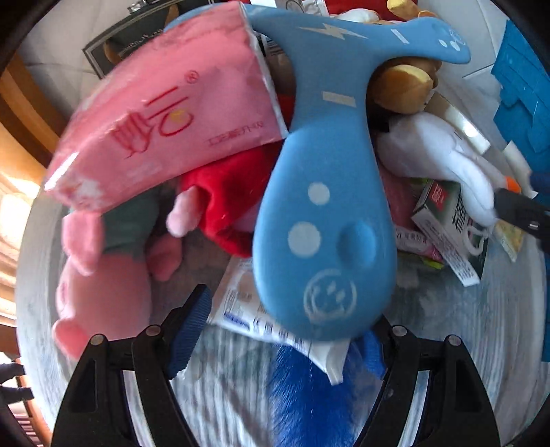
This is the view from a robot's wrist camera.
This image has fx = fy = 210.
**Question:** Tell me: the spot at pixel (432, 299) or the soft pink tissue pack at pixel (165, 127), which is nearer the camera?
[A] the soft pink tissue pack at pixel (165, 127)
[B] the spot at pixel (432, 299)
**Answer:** [A] the soft pink tissue pack at pixel (165, 127)

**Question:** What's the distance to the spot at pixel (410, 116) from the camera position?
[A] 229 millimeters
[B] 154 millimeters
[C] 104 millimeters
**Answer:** [C] 104 millimeters

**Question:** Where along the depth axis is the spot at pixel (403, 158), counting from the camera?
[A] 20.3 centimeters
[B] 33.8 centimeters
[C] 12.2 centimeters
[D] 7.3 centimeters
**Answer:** [C] 12.2 centimeters

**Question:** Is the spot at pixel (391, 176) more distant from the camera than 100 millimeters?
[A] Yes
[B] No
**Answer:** [A] Yes

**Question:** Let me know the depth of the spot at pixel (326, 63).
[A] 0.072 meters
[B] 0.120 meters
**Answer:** [A] 0.072 meters

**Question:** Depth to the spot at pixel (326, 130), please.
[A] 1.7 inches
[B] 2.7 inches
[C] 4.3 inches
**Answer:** [B] 2.7 inches

